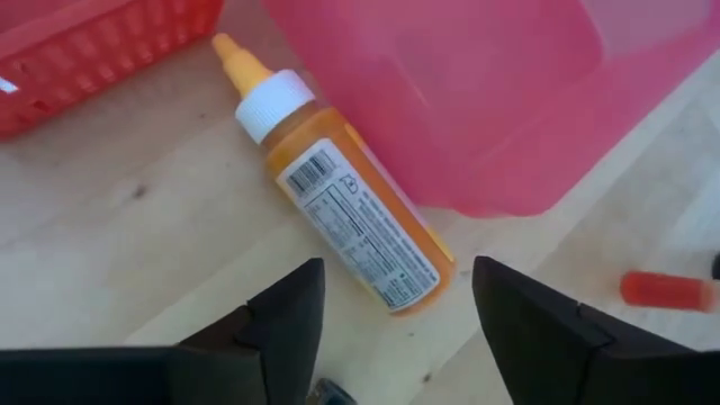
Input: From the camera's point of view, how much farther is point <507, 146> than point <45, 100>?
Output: 8cm
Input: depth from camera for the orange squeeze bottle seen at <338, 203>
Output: 12cm
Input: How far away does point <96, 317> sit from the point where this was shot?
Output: 12cm
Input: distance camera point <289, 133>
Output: 13cm
